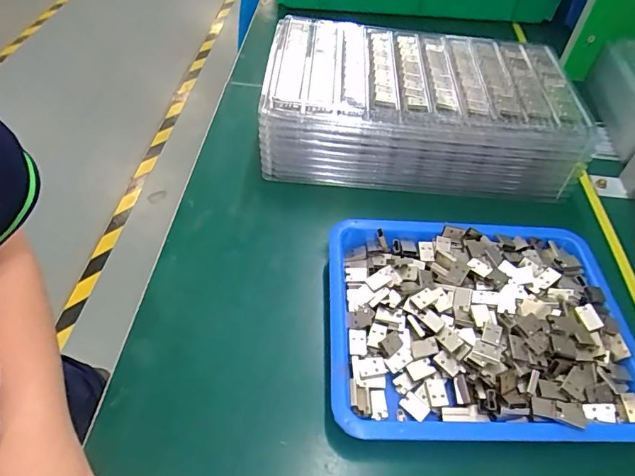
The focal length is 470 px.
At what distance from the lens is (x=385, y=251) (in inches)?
14.92

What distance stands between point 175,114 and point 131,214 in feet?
1.873

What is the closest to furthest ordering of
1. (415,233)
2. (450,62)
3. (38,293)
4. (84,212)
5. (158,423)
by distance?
(158,423) < (38,293) < (415,233) < (450,62) < (84,212)

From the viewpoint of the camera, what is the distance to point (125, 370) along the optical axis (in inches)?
12.76

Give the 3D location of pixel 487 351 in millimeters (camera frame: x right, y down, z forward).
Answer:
(113, 75, 309)

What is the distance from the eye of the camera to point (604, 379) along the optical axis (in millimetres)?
310

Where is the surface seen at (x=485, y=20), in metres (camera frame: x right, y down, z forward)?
(0.254, -0.329, 0.692)

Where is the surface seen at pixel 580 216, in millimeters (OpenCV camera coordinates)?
(248, -20, 434)

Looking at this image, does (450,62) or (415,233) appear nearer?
(415,233)

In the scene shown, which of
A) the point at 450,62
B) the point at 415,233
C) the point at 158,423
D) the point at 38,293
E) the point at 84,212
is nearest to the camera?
the point at 158,423

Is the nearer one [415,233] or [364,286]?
[364,286]

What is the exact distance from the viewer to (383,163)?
0.434m

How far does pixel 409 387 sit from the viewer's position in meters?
0.318

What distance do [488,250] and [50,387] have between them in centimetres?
31.5

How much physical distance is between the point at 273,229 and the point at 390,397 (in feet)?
0.566

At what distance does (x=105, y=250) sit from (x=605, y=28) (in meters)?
1.261

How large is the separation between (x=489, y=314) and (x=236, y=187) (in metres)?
0.251

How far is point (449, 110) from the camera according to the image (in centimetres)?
41.4

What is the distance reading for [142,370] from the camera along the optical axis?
0.326 meters

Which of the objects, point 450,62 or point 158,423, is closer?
point 158,423

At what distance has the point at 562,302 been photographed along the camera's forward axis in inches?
13.26

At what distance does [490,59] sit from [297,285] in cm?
30.5

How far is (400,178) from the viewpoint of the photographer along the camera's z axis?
445mm
